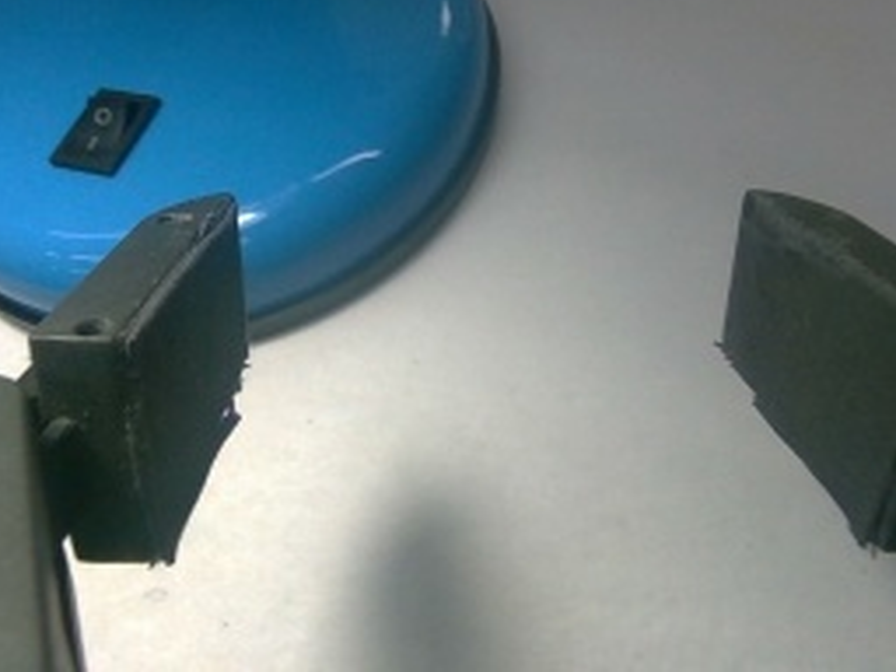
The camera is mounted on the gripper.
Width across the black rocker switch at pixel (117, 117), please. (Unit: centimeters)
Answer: 2.0 centimeters
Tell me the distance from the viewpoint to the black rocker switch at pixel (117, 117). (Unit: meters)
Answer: 0.156 meters
